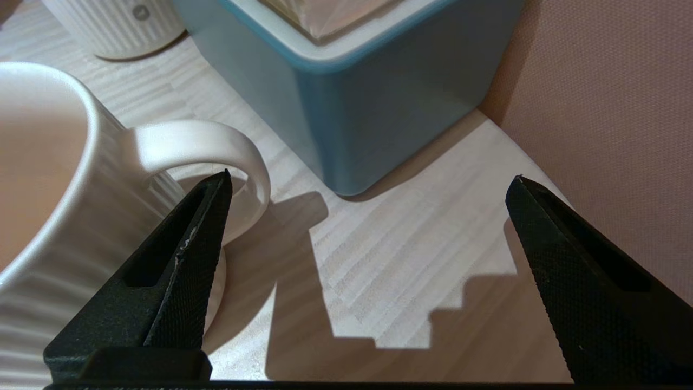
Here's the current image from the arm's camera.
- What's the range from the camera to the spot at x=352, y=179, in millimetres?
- 159 mm.
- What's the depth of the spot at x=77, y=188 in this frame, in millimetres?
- That's 75 mm.
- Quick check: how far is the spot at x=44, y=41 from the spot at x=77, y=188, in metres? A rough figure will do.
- Around 0.29 m, point to point.
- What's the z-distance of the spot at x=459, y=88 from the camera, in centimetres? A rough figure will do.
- Maybe 16 cm.
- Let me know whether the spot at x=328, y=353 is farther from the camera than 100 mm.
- Yes
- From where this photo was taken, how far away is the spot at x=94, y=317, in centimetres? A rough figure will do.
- I'd say 6 cm.
